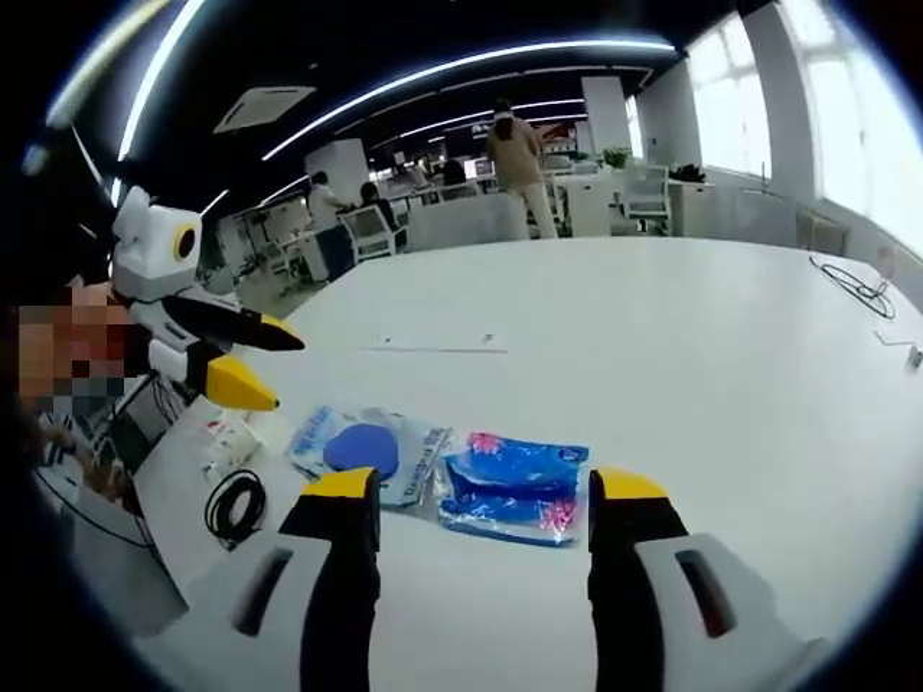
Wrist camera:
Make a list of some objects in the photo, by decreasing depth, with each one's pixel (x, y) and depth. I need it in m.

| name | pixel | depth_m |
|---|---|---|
| white office chair | [276, 255] | 4.202 |
| white office chair | [368, 229] | 2.745 |
| green potted plant | [615, 157] | 2.698 |
| white office chair | [469, 189] | 2.517 |
| white office chair | [645, 198] | 2.468 |
| clear blue plastic packet | [404, 450] | 0.317 |
| clear blue plastic packet | [489, 486] | 0.253 |

